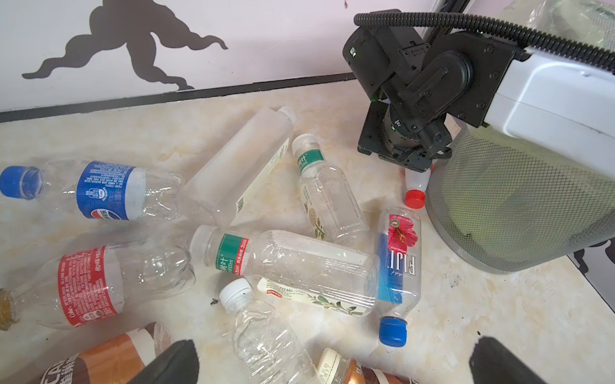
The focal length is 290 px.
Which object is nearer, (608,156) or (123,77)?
(608,156)

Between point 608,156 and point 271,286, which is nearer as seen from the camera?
point 608,156

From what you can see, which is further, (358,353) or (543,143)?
(358,353)

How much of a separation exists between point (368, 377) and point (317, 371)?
5.1 centimetres

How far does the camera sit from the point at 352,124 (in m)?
0.535

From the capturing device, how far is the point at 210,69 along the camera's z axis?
50.4cm

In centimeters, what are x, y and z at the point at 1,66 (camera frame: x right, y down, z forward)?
(-36.3, -14.0, 38.3)

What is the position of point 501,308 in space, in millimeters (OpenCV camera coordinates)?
(287, 160, 408)

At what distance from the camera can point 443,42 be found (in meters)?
0.226

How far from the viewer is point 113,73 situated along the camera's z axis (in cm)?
44.1

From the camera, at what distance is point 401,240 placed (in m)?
0.364

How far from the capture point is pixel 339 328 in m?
0.346

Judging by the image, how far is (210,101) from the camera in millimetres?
483

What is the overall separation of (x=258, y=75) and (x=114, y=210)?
34.3cm

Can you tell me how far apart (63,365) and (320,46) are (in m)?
0.557

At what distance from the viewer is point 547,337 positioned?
39.9 cm

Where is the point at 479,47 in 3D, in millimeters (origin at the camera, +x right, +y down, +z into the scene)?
(128, -100, 205)

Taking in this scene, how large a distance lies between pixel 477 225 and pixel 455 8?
47.8 centimetres

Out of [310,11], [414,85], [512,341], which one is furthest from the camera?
[310,11]

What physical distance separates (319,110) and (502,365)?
0.494 m

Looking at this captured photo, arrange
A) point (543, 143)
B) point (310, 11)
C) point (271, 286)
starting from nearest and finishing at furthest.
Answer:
point (543, 143), point (271, 286), point (310, 11)

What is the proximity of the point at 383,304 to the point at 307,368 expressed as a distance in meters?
0.115

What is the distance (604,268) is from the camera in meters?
0.507
